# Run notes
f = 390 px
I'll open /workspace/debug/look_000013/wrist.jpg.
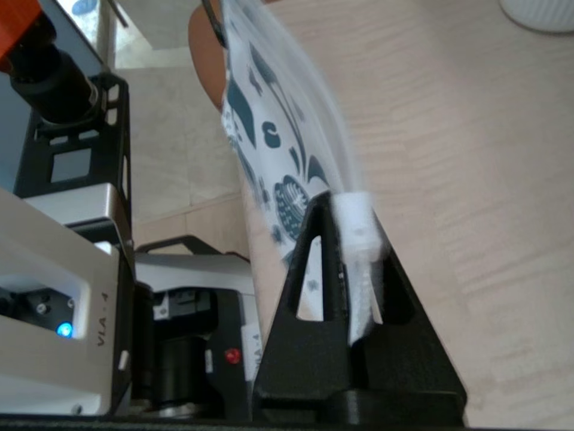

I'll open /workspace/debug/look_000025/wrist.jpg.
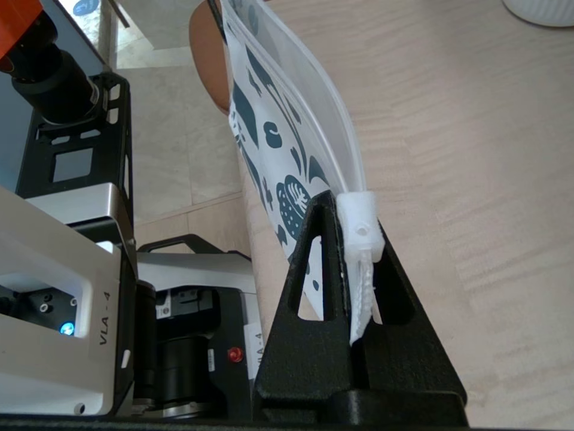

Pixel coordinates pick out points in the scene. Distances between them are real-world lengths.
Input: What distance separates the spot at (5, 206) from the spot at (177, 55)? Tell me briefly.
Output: Straight line: 154.2 cm.
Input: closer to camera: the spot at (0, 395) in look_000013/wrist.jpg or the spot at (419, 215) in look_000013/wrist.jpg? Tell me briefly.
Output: Going with the spot at (419, 215) in look_000013/wrist.jpg.
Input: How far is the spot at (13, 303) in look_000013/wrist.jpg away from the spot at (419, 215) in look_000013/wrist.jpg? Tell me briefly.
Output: My estimate is 49.7 cm.
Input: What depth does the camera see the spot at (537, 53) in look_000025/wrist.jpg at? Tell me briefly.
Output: I'd estimate 29.4 cm.
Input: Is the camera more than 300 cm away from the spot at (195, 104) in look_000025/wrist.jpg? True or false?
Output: false
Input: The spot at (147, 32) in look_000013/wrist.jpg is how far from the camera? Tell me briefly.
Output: I'd estimate 181.3 cm.
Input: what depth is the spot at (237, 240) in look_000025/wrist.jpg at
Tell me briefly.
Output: 118.2 cm from the camera.
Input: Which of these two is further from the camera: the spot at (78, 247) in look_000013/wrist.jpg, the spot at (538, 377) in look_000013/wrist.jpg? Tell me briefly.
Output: The spot at (78, 247) in look_000013/wrist.jpg is further.
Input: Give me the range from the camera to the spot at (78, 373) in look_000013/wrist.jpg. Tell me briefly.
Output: The spot at (78, 373) in look_000013/wrist.jpg sits about 38.2 cm away.
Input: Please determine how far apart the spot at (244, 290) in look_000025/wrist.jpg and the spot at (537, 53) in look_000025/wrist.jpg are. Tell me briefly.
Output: Estimated: 66.8 cm.
